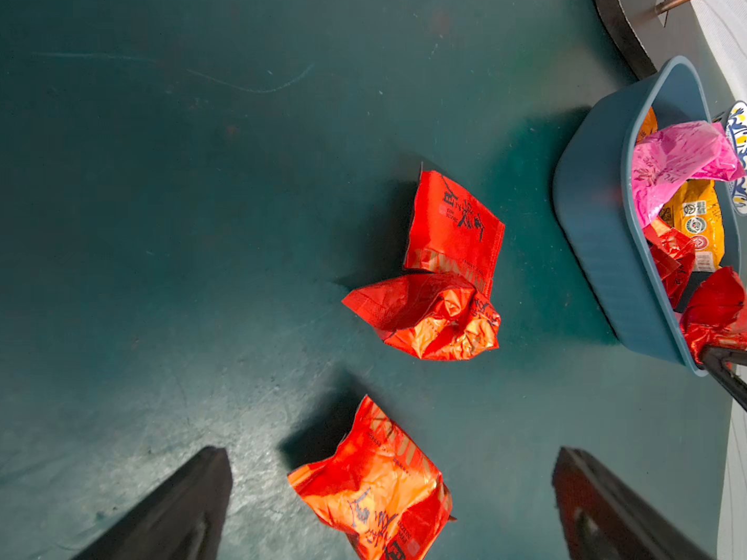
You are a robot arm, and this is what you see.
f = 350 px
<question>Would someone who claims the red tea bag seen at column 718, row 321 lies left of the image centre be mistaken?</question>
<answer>yes</answer>
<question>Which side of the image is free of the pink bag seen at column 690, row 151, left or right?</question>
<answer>left</answer>
